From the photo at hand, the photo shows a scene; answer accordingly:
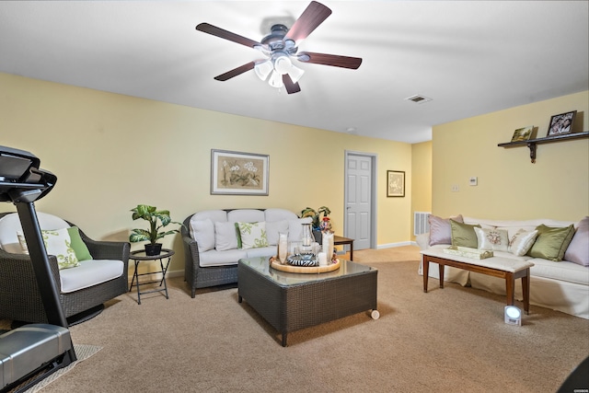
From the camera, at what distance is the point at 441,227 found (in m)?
4.11

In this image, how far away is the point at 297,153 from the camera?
4996 millimetres

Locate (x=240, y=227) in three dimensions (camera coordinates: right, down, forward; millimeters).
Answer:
(-698, 406, 3723)

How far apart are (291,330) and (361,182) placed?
431cm

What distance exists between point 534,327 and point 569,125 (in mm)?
2442

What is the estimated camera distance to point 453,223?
3883 millimetres

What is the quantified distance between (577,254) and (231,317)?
11.6ft

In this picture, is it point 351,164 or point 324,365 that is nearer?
point 324,365

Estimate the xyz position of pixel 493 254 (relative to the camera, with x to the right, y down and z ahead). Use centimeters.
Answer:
(228, 66, 329)

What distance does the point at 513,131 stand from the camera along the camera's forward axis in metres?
3.96

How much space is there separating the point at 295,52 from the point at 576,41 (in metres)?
2.25

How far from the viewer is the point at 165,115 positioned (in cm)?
384

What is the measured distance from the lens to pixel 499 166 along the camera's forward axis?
4129mm

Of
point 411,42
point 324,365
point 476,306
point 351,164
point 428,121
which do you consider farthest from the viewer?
point 351,164

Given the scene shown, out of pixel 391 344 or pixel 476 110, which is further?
pixel 476 110

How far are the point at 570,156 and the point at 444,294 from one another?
227 centimetres

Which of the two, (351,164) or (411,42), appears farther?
(351,164)

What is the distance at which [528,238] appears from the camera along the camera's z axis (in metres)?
3.27

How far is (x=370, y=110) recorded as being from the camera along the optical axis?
4.14m

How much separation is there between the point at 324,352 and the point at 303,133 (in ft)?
12.3

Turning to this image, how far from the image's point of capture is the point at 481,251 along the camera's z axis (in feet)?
9.90

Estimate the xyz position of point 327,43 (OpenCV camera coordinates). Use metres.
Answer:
(0.27, -1.27, 2.39)

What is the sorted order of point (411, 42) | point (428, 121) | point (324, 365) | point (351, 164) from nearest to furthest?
point (324, 365) → point (411, 42) → point (428, 121) → point (351, 164)
